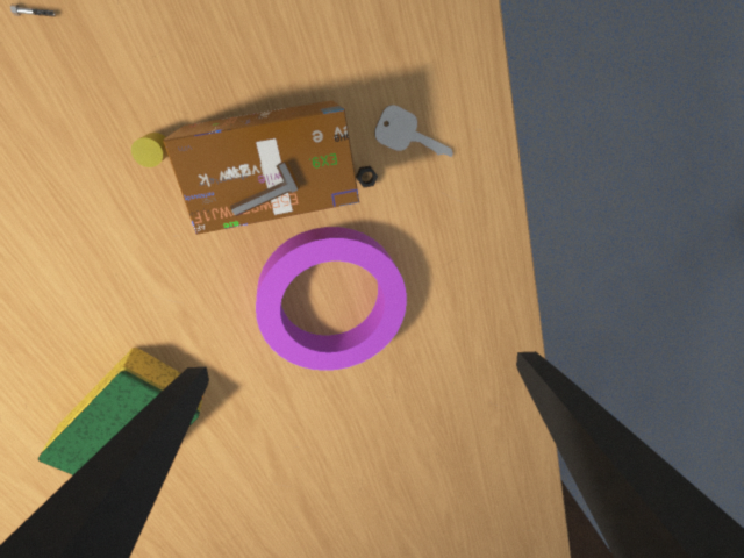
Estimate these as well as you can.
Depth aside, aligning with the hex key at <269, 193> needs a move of two inches left and one inch up.
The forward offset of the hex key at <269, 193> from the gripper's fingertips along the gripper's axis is five inches.
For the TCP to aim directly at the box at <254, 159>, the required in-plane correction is two inches left and one inch up.
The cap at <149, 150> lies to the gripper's left.
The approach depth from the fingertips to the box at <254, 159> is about six inches.
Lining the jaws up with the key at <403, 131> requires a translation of one inch right and two inches up.
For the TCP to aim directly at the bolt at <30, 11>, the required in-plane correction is seven inches left and four inches up.
